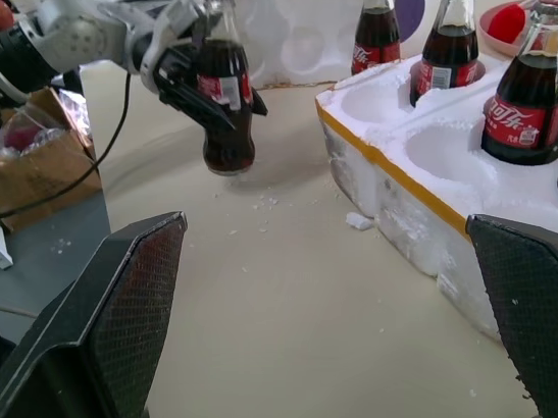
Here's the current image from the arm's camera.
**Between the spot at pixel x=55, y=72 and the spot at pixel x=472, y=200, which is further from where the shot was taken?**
the spot at pixel x=55, y=72

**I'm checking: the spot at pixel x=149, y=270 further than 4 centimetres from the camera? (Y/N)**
Y

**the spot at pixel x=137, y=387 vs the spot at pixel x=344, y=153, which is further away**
the spot at pixel x=344, y=153

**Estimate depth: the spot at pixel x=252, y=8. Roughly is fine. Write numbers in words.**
fifty-one centimetres

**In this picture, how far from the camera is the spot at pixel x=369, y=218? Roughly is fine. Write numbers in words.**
thirty-eight centimetres

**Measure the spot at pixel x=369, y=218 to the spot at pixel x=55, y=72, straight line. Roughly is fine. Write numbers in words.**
thirty-four centimetres

